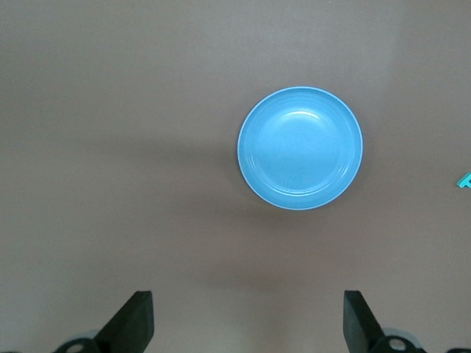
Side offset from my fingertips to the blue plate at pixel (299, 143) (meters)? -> Right: 0.058 meters
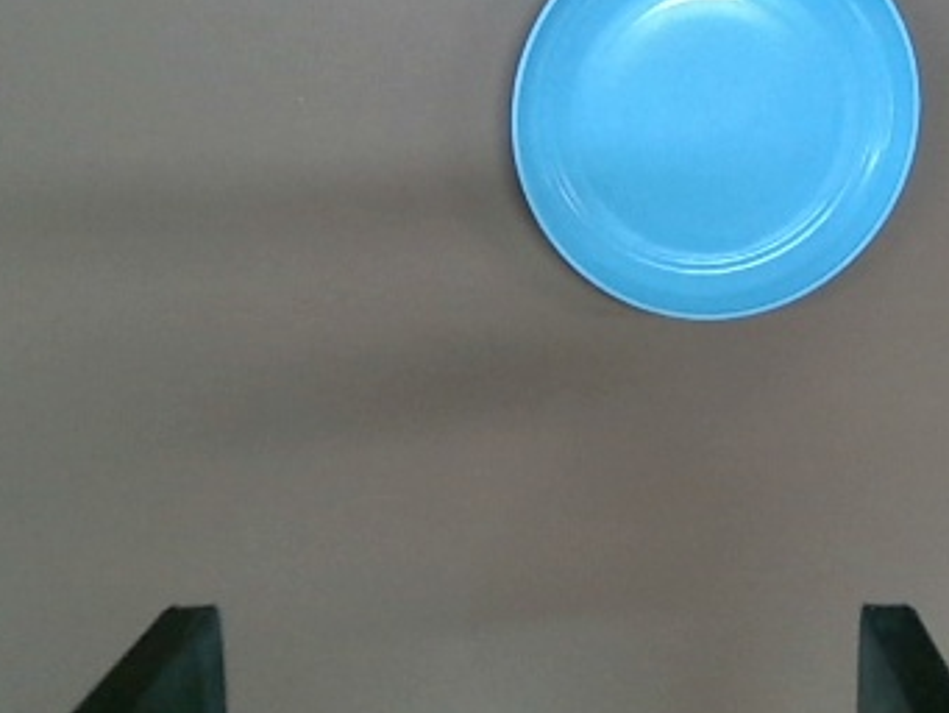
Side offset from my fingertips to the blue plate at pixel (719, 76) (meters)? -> Right: 0.062 meters
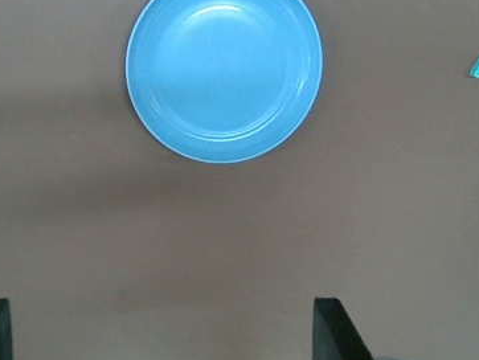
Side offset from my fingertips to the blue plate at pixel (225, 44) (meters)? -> Right: 0.040 meters
